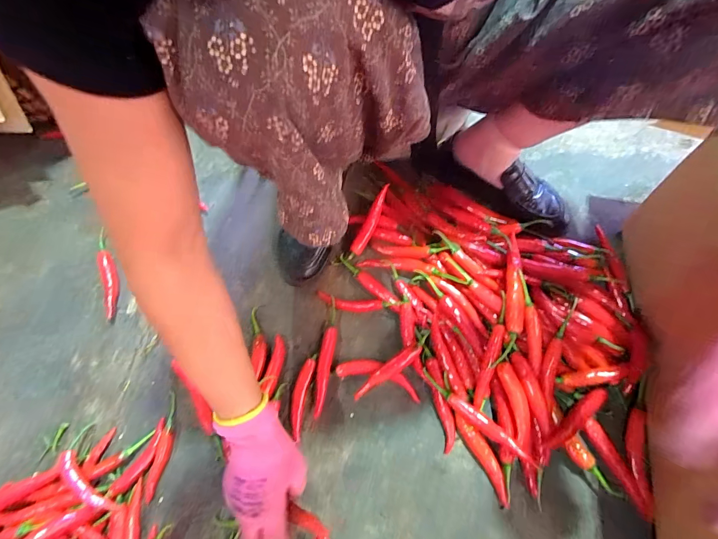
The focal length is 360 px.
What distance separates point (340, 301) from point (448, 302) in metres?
0.158

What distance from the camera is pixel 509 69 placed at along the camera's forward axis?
381 millimetres

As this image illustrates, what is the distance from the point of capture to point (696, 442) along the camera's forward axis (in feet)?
0.823

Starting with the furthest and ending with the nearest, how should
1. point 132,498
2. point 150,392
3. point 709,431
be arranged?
point 150,392 → point 132,498 → point 709,431

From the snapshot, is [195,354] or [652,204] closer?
[195,354]

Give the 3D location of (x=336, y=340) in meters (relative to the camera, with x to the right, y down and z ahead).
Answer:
(-0.034, 0.108, 0.538)

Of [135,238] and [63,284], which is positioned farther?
[63,284]

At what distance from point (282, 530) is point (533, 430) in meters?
0.331

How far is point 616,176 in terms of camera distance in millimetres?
622

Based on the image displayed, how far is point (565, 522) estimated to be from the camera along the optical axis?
441 millimetres

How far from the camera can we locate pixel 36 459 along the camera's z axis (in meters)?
0.495

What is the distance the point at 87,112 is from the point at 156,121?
1.36 inches

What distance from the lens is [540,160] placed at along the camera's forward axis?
2.086 ft

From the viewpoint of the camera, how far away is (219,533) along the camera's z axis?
0.459 m

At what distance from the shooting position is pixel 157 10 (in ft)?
0.548

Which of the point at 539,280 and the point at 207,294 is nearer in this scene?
the point at 207,294

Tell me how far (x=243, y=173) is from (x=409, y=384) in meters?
0.462

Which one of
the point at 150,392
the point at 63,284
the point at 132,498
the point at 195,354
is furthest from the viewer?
the point at 63,284

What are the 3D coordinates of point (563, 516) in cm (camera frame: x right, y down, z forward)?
(25.4, 30.8, 44.2)

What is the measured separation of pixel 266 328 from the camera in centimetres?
54.5

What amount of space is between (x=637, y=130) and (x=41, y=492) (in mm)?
1091

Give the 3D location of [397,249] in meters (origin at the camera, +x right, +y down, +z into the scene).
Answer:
(0.061, -0.031, 0.563)

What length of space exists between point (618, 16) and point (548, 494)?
1.709 ft
